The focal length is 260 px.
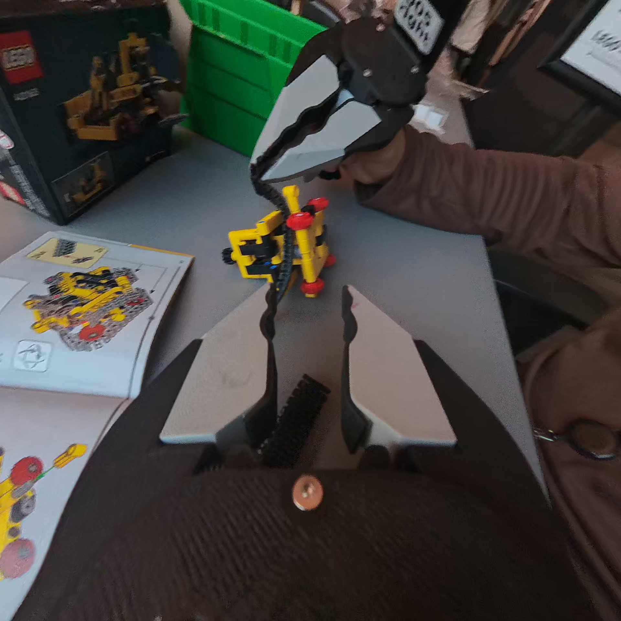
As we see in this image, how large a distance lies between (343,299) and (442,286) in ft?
0.640

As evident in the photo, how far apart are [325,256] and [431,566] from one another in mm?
196

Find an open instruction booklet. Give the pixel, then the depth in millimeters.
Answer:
(84, 312), 157 millimeters

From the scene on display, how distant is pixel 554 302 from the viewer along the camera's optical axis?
384 mm

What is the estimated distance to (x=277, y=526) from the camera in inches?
1.79

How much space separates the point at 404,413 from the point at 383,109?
225 mm

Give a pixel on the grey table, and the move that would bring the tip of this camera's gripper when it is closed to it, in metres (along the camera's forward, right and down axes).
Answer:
(403, 268), offset (0.123, 0.099, -0.029)

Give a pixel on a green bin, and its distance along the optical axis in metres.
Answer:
[242,77], 0.253 metres

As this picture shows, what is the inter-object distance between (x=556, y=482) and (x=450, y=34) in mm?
360

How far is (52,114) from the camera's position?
0.521 feet

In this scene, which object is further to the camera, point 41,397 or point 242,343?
point 41,397

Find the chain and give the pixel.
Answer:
[285, 242]

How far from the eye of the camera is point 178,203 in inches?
9.81

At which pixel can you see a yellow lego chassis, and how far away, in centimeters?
[255,248], 18.6 centimeters

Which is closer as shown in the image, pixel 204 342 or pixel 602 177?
pixel 204 342

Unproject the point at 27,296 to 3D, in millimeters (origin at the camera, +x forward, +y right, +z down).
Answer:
(153, -166, -8)

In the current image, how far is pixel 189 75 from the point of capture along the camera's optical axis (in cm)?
27.1

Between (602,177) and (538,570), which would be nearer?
(538,570)

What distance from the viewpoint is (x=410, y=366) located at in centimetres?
8.2

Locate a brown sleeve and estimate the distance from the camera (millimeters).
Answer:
[487, 201], 307 millimeters

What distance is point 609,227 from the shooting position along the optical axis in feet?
0.953

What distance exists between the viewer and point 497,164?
11.72 inches

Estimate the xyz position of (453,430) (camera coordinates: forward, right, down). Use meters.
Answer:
(0.065, 0.036, 0.030)
